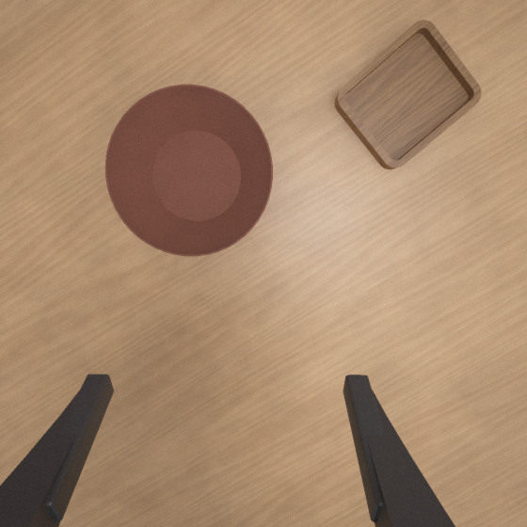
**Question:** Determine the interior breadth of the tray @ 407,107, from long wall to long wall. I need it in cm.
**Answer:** about 6.4 centimetres

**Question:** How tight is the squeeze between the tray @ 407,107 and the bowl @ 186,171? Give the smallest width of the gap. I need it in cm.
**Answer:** about 6.4 centimetres

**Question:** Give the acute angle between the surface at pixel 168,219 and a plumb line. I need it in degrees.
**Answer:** about 43°

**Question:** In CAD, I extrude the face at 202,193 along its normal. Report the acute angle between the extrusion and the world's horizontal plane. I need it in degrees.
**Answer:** about 90°

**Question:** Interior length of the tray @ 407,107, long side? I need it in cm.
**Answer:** about 7.7 centimetres

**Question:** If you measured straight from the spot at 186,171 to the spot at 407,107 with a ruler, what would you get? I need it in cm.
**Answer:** about 18.0 centimetres

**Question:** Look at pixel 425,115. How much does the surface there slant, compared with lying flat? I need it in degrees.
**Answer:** about 0°

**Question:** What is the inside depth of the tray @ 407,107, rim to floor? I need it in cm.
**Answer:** about 0.9 centimetres

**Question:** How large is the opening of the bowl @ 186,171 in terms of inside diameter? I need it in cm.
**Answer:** about 12.0 centimetres

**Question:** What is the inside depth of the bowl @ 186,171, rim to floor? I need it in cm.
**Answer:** about 3.0 centimetres

